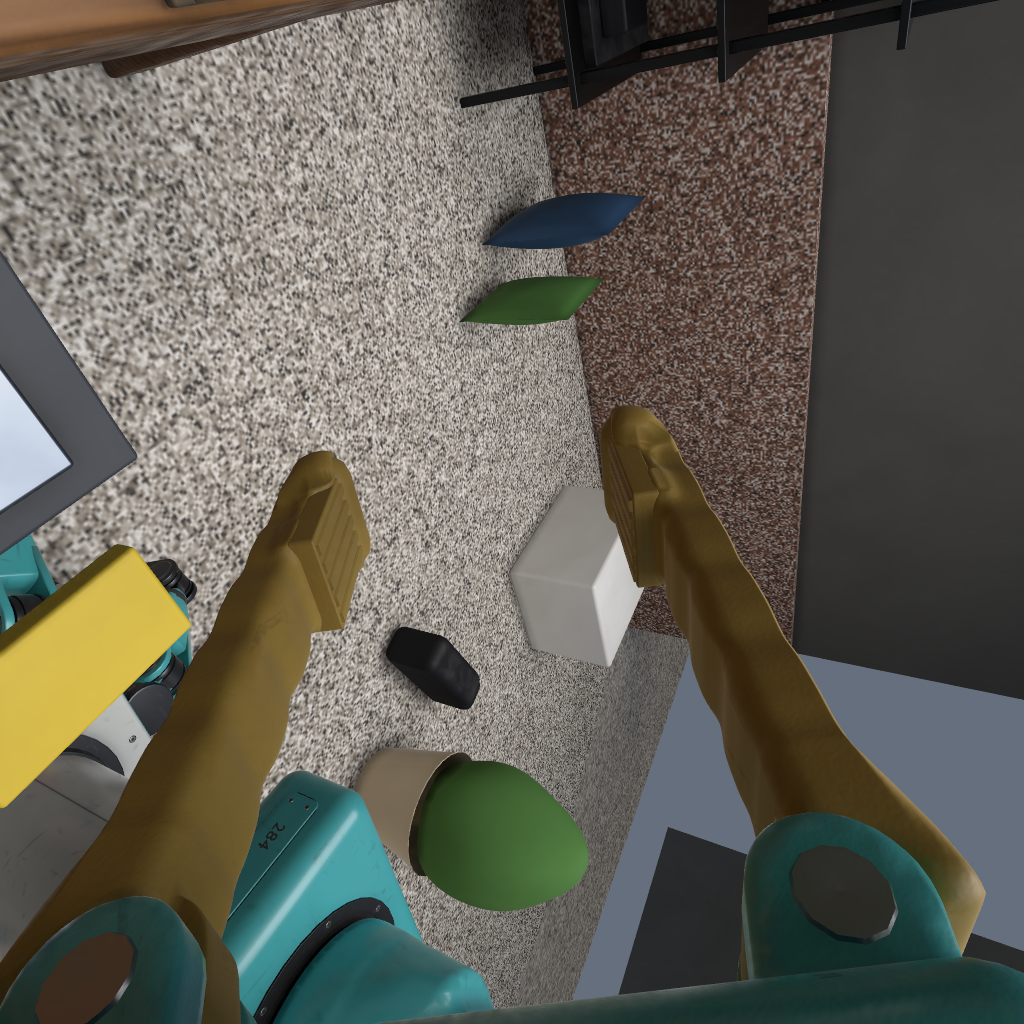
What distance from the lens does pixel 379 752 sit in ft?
6.064

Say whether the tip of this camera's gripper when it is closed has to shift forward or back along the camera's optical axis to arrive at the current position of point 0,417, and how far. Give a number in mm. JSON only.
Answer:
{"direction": "forward", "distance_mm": 31}

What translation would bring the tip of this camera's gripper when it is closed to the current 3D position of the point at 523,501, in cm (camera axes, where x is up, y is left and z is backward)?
(3.3, -5.2, -231.2)

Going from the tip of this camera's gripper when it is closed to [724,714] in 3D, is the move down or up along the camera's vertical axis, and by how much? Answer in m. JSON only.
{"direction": "down", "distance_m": 0.038}

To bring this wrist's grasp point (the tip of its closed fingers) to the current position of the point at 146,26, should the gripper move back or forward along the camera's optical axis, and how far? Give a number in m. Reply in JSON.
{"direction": "forward", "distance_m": 0.075}

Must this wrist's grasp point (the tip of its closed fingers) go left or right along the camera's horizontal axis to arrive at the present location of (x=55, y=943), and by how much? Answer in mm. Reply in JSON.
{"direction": "left", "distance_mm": 41}

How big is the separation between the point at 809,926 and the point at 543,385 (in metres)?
2.516

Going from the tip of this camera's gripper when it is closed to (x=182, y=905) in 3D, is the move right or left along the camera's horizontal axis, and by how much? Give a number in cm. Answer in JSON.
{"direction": "left", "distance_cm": 3.2}

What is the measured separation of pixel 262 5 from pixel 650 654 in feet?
14.505

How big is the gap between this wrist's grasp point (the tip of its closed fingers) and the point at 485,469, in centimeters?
204.2

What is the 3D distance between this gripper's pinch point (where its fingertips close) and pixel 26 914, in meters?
0.610

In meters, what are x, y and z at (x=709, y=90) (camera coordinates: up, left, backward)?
(1.291, -0.605, -2.000)

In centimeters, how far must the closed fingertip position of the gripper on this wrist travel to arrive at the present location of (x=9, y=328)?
17.1

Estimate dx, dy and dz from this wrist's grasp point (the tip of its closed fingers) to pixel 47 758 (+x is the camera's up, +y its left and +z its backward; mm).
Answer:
(-93, 154, -52)

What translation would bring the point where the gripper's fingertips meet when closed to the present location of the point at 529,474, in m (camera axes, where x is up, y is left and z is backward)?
(0.137, -0.076, -2.329)

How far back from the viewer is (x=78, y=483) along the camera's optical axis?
240mm

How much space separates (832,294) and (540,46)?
127.9 cm

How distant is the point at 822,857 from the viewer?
6.6 centimetres

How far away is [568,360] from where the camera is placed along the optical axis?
269.4 cm

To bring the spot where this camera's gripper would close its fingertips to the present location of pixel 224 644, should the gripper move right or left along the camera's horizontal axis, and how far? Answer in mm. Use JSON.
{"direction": "left", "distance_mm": 43}
